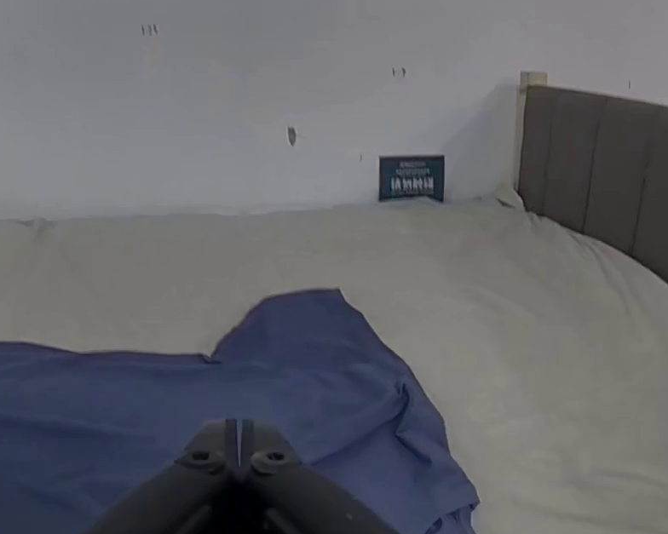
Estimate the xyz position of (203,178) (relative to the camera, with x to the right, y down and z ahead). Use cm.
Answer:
(-32.6, -22.2, 116.5)

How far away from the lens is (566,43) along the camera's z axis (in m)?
1.157

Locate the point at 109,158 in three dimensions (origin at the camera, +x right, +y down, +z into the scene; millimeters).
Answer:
(-565, -271, 1108)

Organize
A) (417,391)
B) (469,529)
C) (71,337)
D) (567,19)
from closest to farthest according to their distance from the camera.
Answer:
(469,529), (417,391), (71,337), (567,19)

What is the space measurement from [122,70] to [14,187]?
1.473 feet

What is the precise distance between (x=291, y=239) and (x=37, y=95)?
765 millimetres

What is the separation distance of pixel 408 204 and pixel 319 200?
0.228 metres

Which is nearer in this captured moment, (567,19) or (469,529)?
(469,529)

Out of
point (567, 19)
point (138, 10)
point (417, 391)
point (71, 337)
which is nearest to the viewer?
point (417, 391)

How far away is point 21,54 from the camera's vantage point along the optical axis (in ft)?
3.159

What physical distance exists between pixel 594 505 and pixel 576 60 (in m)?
1.204

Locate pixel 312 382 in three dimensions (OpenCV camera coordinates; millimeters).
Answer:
(-21, 126, 517)

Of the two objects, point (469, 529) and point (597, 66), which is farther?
point (597, 66)

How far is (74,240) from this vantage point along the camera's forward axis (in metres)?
0.931

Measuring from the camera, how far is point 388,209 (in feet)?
3.777

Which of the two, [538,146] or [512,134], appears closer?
[538,146]

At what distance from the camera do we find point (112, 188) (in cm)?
113.9

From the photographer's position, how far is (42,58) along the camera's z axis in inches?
38.48

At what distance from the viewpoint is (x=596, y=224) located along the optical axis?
0.855 metres

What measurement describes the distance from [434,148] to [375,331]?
73.0 centimetres

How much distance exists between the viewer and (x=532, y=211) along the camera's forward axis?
1100mm

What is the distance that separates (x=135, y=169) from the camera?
44.42 inches

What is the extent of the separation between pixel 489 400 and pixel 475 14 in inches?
39.21
